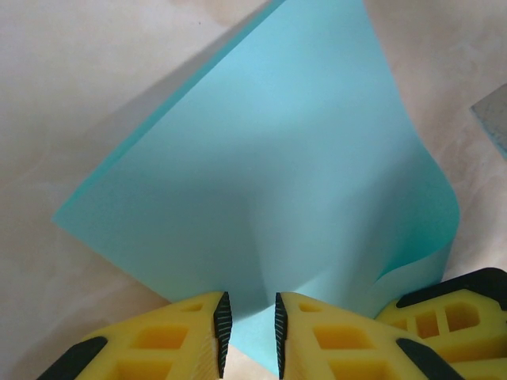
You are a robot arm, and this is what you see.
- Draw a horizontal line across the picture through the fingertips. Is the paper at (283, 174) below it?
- No.
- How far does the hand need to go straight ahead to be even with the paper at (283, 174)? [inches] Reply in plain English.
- Only counting the approach direction, the paper is forward of the fingertip plane by 0.7 inches.
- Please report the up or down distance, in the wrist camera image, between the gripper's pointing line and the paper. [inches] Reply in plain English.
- In the gripper's frame, the paper sits relative to its pointing line, up or down, at 1.4 inches up.
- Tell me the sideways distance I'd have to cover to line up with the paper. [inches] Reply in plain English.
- The side offset from the fingertips to the paper works out to 0.4 inches right.
